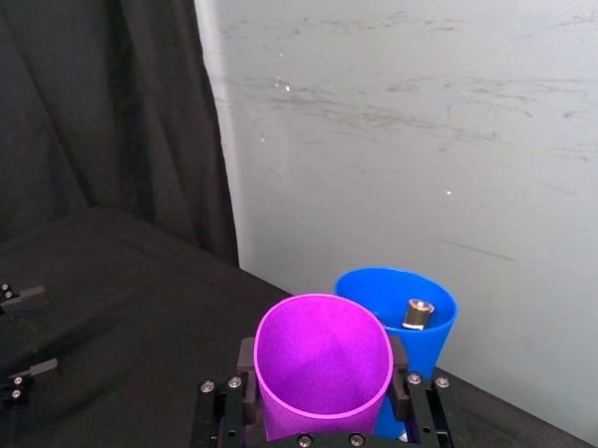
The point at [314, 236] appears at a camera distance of 87 cm.
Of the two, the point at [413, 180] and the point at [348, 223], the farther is the point at [348, 223].
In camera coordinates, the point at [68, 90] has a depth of 67 cm.
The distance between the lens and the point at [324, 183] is 78 cm.
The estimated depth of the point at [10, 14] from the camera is 59 cm.
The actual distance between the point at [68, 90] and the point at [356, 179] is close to 53 cm.
